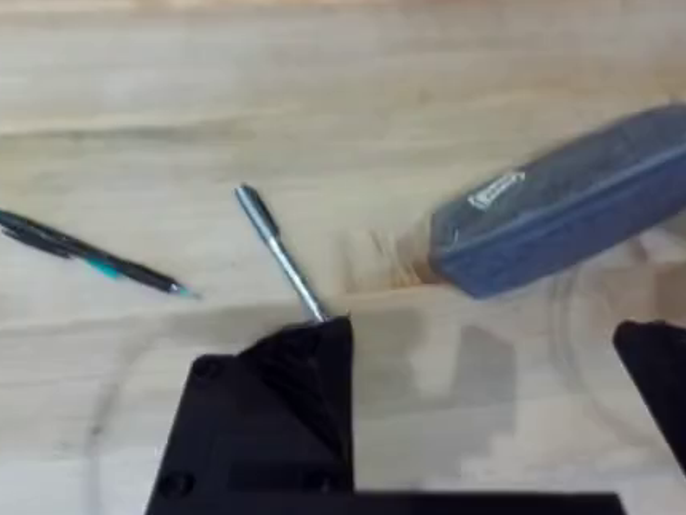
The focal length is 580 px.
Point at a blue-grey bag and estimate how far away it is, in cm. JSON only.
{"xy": [589, 196], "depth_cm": 34.5}
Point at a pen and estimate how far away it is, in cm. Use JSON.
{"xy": [270, 231], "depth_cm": 41.2}
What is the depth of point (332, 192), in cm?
42.8
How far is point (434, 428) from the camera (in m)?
0.41
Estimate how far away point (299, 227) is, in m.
0.42
